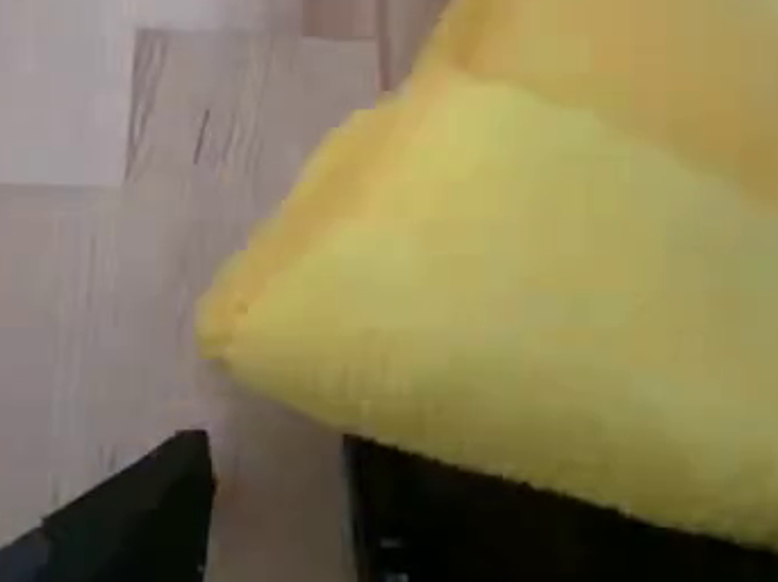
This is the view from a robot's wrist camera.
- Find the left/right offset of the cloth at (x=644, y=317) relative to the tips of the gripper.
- 0.025m right.
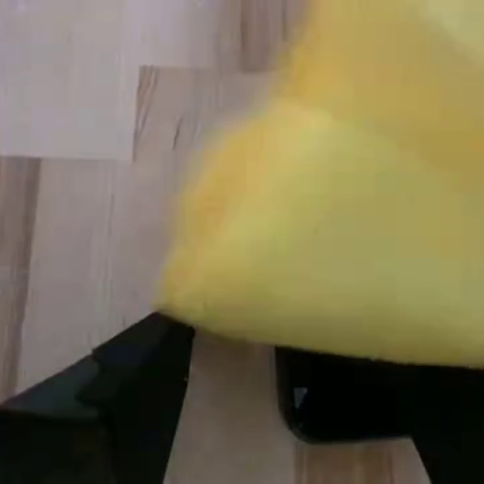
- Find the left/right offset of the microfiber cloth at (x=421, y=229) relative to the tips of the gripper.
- 0.024m right.
